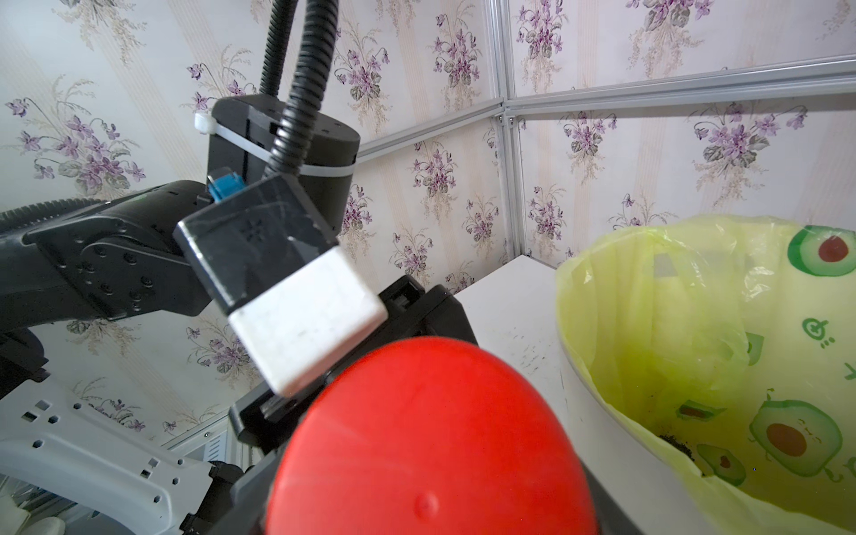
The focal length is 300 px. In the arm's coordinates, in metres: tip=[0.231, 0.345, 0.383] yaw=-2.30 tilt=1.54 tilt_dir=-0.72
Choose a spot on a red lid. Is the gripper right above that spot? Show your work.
Red lid: at (405, 441)
Going straight down, the gripper lands at: (432, 437)
Offset right in the picture ≈ 0.002 m
Offset up in the picture ≈ -0.023 m
Picture right, in the arm's axes = (cos(yaw), sin(yaw)) = (cos(-2.30), sin(-2.30)) = (-0.666, -0.746)
Picture up, in the arm's axes = (-sin(yaw), cos(yaw)) = (0.746, -0.666)
Move = offset right × picture right + offset up × picture up = 0.002 × (-0.666, -0.746) + (-0.023) × (0.746, -0.666) = (-0.018, 0.014) m
Goal = tip + move = (0.231, 0.345) + (-0.018, 0.014) = (0.213, 0.359) m
Distance to move = √((-0.018)² + 0.014²) = 0.023 m
Lined up (within 0.02 m)? 0.023 ≥ 0.02, so no
